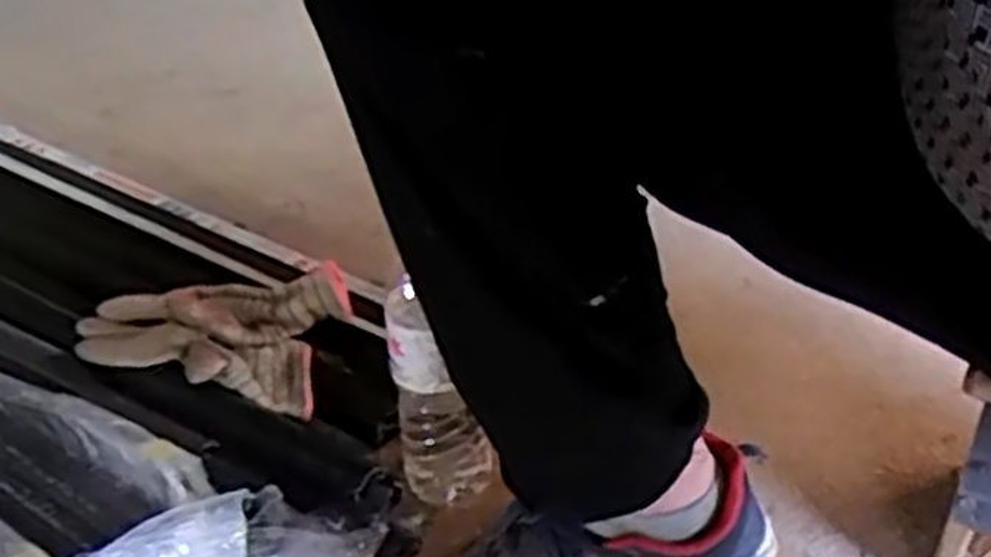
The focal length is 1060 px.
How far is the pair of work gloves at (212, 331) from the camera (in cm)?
83.8
